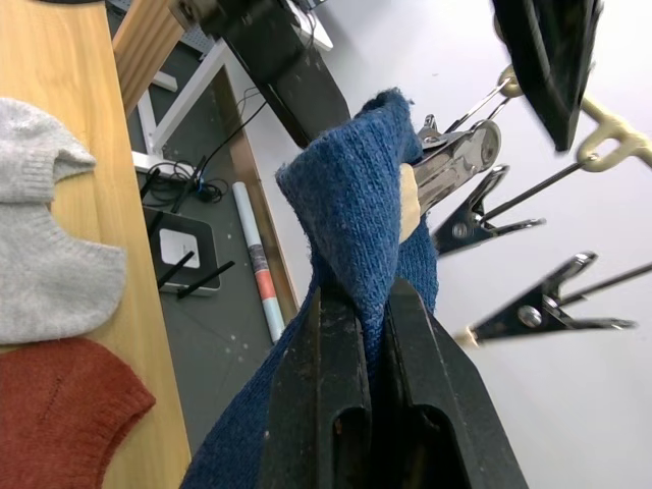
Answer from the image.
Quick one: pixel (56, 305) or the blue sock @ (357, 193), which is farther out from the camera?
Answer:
pixel (56, 305)
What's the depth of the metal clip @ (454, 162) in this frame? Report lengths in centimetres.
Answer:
13.0 centimetres
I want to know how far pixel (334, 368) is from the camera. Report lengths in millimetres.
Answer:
61 millimetres
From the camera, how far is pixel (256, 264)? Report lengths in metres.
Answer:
1.242 metres
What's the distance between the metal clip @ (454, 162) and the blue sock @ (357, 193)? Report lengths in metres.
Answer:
0.072 metres
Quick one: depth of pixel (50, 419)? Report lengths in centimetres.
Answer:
18.8 centimetres
